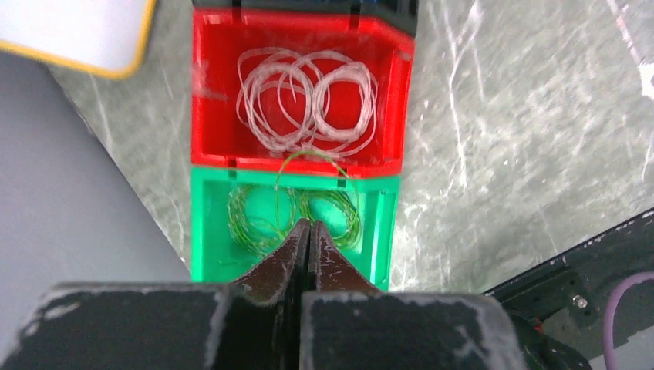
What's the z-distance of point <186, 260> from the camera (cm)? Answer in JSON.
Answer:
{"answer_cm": 37.3}
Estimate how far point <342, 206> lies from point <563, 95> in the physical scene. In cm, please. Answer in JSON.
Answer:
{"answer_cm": 24.6}
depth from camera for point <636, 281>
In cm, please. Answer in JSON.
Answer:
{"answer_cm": 34.6}
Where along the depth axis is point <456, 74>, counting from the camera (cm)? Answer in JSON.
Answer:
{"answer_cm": 32.6}
